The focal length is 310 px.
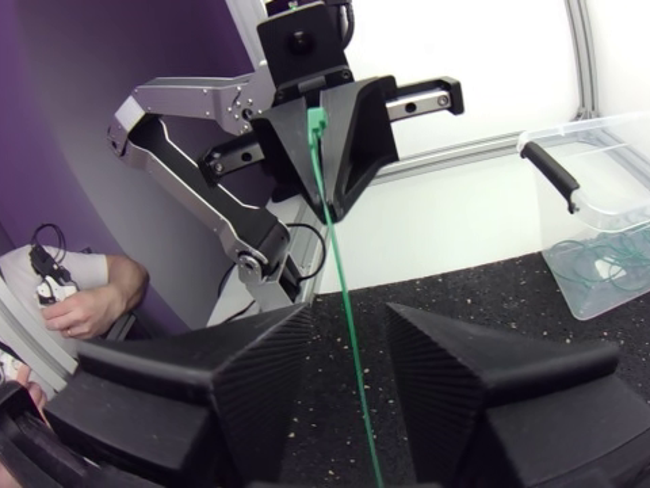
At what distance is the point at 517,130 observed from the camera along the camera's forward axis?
612 mm

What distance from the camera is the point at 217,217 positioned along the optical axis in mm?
399

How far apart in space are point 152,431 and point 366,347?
0.37 metres

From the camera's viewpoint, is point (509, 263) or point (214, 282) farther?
point (214, 282)

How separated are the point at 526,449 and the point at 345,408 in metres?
0.34

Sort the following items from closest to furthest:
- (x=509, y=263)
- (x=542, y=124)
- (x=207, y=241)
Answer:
(x=509, y=263) → (x=542, y=124) → (x=207, y=241)

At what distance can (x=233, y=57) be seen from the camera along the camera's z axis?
5.862 ft

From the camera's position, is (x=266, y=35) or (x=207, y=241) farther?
(x=207, y=241)

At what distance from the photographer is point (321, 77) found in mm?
155

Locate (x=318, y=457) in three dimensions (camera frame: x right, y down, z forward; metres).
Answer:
(-0.012, 0.235, 0.280)

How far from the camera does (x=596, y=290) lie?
0.25 metres

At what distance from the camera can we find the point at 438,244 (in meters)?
0.48

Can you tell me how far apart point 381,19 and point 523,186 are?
466 mm

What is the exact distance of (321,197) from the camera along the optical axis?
0.10 meters

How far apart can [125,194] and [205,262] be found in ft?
1.99

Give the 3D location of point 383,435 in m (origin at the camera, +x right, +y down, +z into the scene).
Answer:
(0.057, 0.204, 0.276)

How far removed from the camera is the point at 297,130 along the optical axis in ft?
0.41
